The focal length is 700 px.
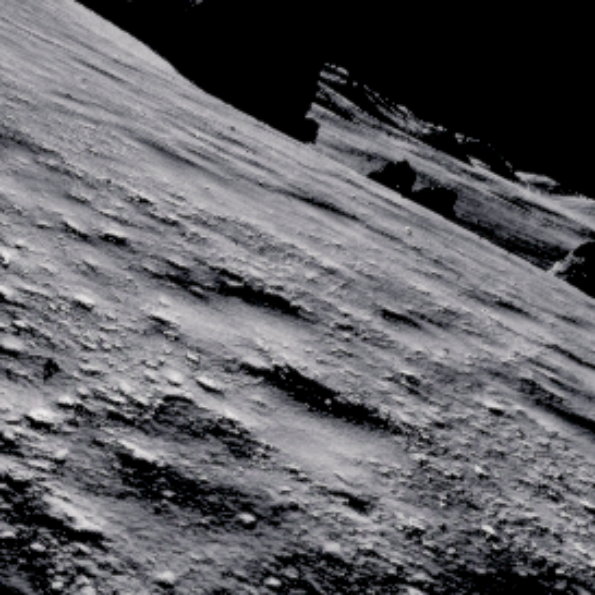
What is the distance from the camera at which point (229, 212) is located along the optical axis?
5.60 m

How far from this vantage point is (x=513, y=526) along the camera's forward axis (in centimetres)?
280

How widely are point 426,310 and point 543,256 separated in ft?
207

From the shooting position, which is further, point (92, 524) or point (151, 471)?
point (151, 471)

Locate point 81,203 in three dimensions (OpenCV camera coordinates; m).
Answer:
(-1.27, -0.53, 4.06)

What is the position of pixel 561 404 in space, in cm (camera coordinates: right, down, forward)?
(170, 74, 486)

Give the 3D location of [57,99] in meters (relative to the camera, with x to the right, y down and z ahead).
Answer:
(-2.26, -1.81, 6.66)

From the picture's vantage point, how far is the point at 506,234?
67207mm

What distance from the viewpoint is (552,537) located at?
2.88 meters

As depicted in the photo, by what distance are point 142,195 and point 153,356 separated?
7.98 ft

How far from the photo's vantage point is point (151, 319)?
301cm

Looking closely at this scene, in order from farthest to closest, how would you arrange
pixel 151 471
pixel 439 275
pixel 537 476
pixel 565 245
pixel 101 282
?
pixel 565 245 > pixel 439 275 > pixel 537 476 > pixel 101 282 > pixel 151 471

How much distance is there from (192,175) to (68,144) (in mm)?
1291

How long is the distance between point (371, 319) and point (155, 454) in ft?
8.99

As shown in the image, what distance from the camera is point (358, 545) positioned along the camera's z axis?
2.14 meters

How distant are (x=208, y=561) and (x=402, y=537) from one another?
834 mm

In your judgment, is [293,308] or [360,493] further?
[293,308]

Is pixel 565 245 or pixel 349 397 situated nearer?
pixel 349 397

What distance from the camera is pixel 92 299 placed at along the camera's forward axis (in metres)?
2.91

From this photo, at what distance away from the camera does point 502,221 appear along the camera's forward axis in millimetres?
71670

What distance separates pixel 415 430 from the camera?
128 inches

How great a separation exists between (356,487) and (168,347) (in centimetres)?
94

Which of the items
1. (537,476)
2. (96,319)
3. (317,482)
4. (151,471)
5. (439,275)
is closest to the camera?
(151,471)
